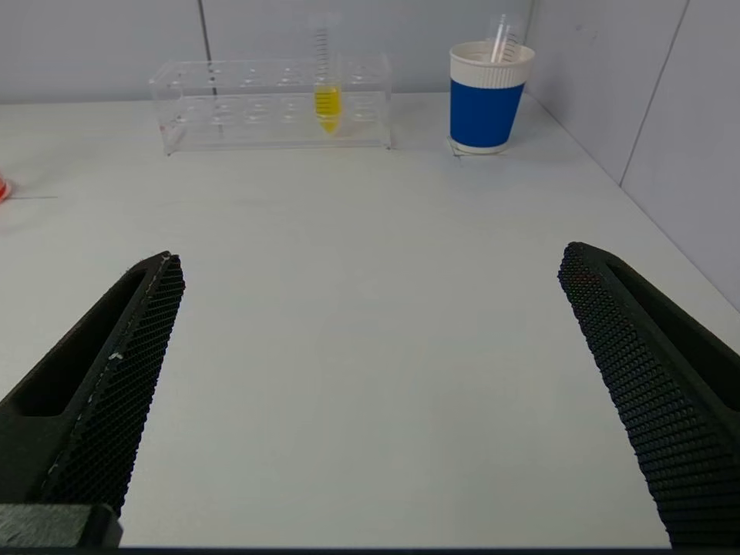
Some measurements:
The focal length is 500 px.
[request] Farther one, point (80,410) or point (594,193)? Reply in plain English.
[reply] point (594,193)
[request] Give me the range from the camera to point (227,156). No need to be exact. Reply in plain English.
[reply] Estimated at 50 cm.
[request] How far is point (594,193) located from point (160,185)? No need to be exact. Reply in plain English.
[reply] That's roughly 39 cm.
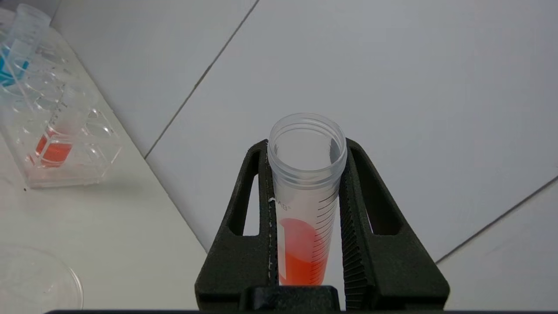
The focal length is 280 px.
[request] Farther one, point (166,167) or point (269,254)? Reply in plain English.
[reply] point (166,167)
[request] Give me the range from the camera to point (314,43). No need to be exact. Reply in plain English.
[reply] Estimated at 36 cm.
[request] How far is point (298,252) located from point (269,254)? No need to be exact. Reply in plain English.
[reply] That's roughly 6 cm.
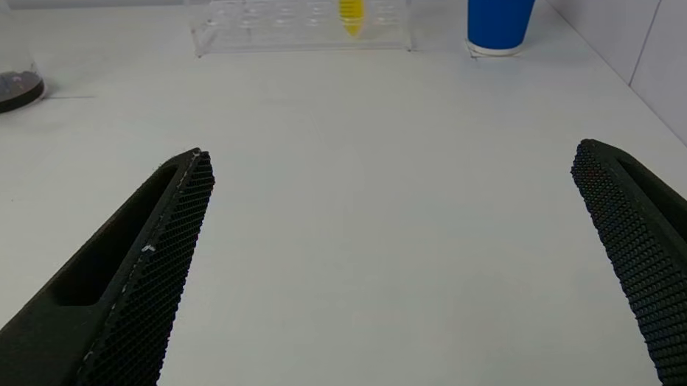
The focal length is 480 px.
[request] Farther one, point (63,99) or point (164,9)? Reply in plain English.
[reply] point (164,9)
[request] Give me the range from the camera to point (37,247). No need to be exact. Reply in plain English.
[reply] Estimated at 30 cm.
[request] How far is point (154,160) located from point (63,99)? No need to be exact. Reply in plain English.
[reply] That's roughly 16 cm.
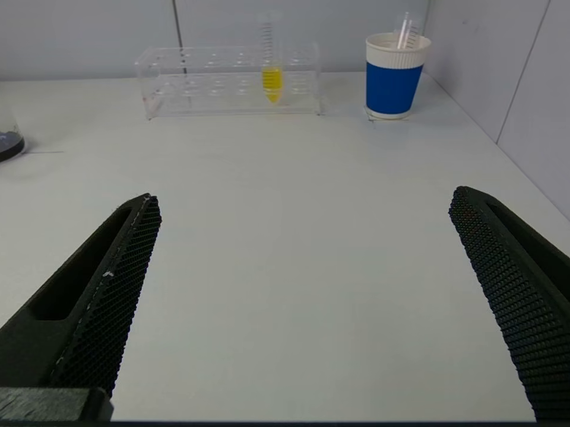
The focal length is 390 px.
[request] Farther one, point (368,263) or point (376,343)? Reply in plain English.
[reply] point (368,263)
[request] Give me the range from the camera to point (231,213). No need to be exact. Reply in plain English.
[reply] Estimated at 35 cm.
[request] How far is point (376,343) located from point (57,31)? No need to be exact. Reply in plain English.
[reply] That's roughly 69 cm.
